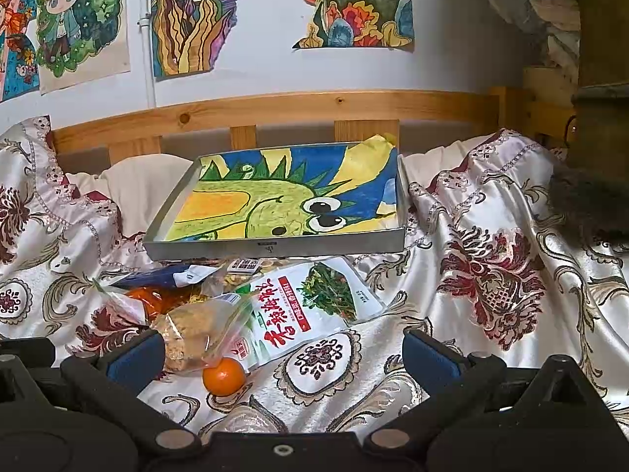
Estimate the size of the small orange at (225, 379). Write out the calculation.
Physical size ≈ 2.7 cm
Edge pixels: (216, 364), (234, 394)
Size in the image = √((234 - 216)² + (394 - 364)²) = 35 px
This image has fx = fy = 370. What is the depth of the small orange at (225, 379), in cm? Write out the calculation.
Distance = focal length × physical size / size in the image = 370 × 2.7 / 35 = 28.5 cm
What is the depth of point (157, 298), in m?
0.386
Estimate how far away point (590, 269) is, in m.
0.252
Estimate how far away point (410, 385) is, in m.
0.218
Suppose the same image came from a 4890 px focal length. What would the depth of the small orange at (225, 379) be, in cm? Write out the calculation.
Distance = focal length × physical size / size in the image = 4890 × 2.7 / 35 = 377.2 cm
